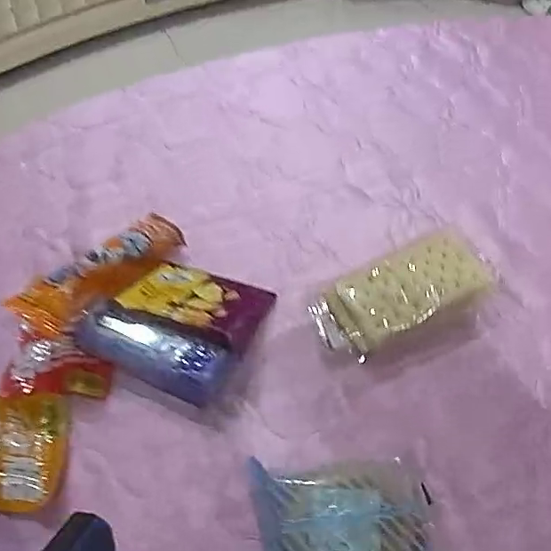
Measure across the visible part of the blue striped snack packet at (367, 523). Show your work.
True size: about 7.2 cm
Edges: (260, 540), (431, 514)
Size in the image = sqrt((431 - 260)^2 + (540 - 514)^2) = 173 px
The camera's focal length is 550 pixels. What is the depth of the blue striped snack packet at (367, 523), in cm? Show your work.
Depth = focal length * true size / size in the image = 550 * 7.2 / 173 = 22.9 cm
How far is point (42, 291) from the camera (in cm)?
24.4
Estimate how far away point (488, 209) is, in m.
0.34
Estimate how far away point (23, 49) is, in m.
1.14
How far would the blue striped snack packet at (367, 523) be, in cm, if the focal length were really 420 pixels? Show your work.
Depth = focal length * true size / size in the image = 420 * 7.2 / 173 = 17.5 cm
